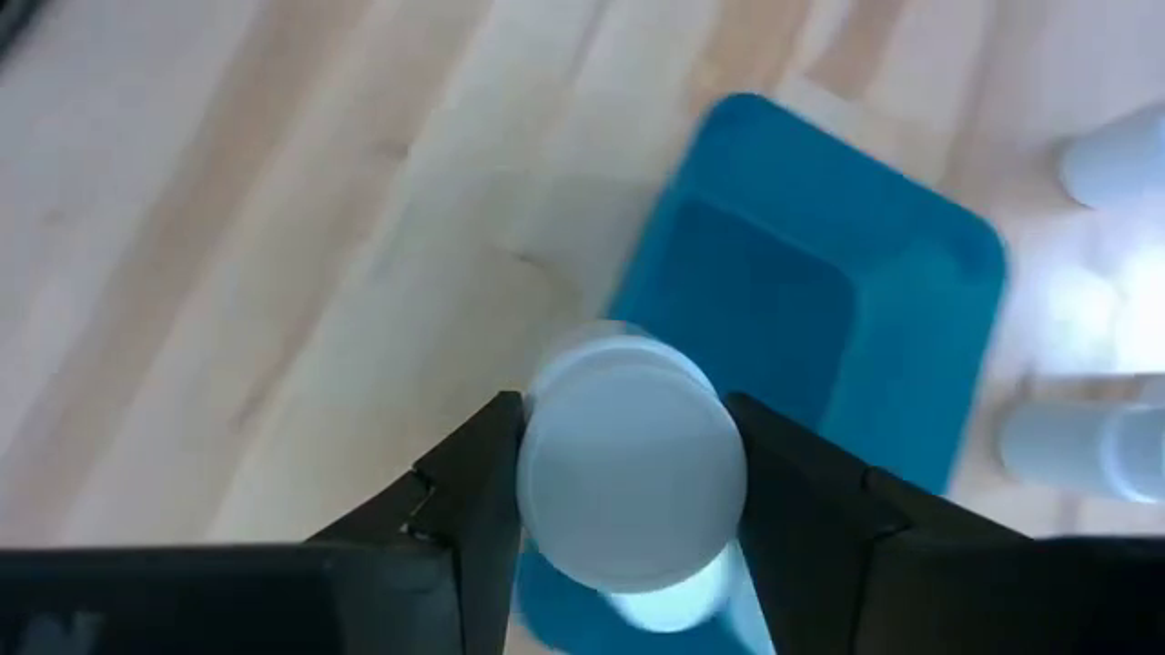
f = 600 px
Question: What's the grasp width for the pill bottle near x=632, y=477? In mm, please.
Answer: Approximately 32 mm

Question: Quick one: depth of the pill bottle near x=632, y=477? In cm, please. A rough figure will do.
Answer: Approximately 8 cm

